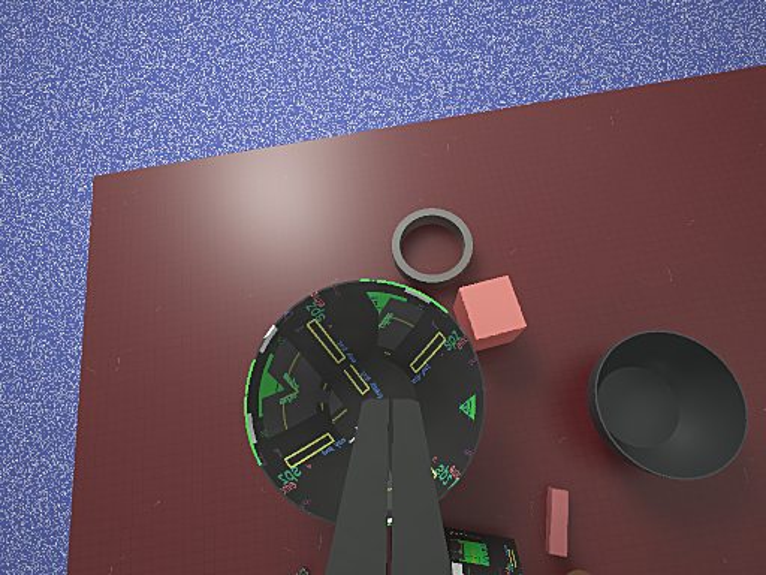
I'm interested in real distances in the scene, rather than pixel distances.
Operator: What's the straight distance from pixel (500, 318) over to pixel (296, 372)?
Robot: 21.3cm
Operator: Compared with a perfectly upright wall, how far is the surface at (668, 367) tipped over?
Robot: 36°
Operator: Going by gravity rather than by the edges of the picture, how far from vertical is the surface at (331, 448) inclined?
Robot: 36°
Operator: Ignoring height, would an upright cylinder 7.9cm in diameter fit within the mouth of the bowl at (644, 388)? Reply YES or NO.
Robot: YES
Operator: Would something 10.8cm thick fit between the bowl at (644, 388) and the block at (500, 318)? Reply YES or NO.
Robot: NO
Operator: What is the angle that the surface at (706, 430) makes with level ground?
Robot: 64°
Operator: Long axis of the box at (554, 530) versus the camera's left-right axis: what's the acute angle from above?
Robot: 82°
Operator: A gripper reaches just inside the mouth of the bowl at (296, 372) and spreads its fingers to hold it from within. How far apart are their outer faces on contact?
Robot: 20.9cm
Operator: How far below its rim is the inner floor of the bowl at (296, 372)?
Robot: 10.1cm
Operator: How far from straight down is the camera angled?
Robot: 19°
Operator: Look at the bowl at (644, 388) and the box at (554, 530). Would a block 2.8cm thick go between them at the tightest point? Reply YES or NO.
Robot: YES
